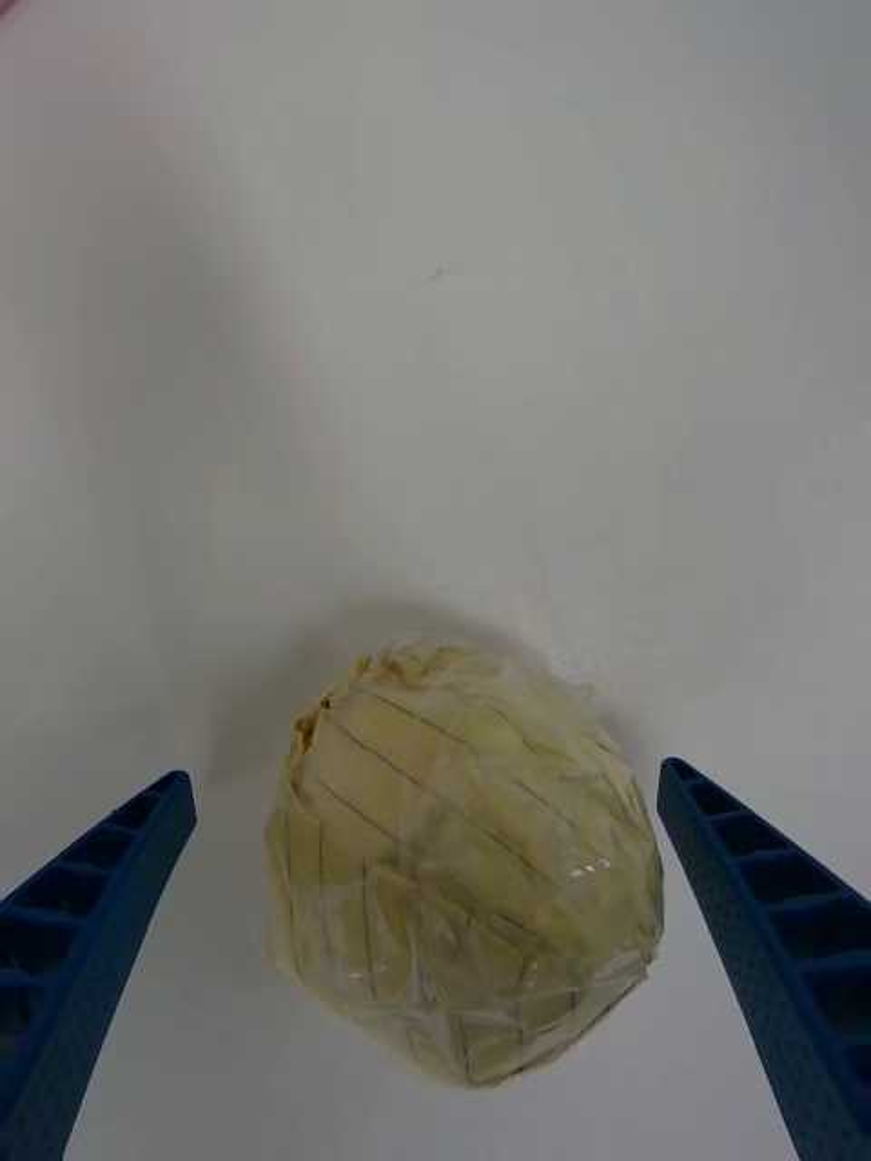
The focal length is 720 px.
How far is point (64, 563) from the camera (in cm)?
14.4
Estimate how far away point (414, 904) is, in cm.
9.4
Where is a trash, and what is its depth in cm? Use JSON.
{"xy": [461, 862], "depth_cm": 9.3}
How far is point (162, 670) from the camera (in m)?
0.145
